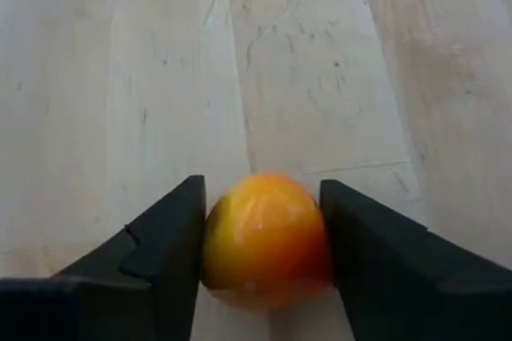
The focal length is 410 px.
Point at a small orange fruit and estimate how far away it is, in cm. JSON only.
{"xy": [263, 240], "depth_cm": 7.1}
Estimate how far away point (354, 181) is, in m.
0.113
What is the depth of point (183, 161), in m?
0.118
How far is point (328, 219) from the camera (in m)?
0.098
